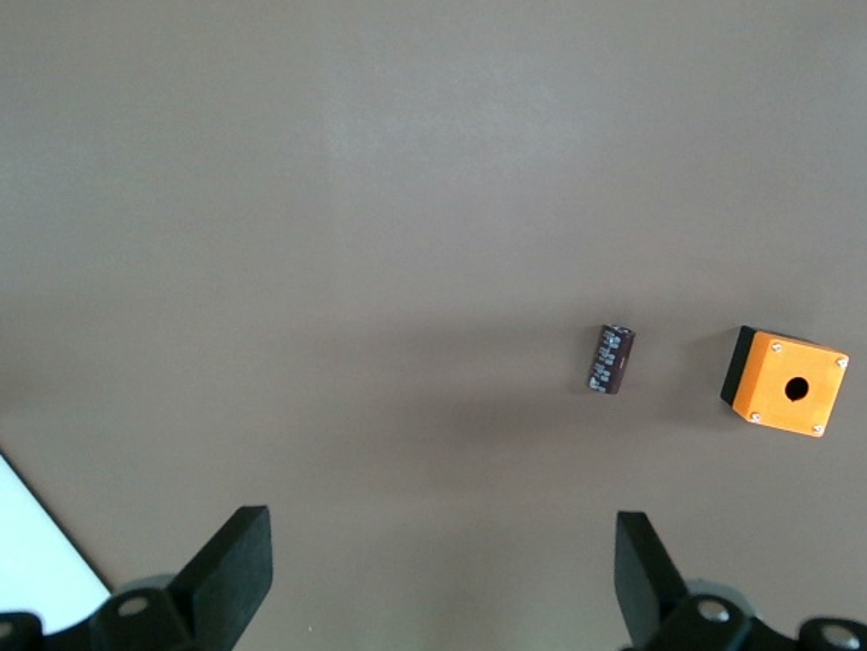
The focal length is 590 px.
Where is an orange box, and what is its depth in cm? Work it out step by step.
Pixel: (782, 384)
Endpoints: (769, 426), (796, 340)
Size in pixels = √((796 − 769)² + (426 − 340)²) = 90 px
Actual size ≈ 8.0 cm
Distance from the camera = focal length × actual size / size in pixels = 590 × 8.0 / 90 = 52.4 cm
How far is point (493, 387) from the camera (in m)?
0.583
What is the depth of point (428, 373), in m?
0.582
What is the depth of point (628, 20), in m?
0.521
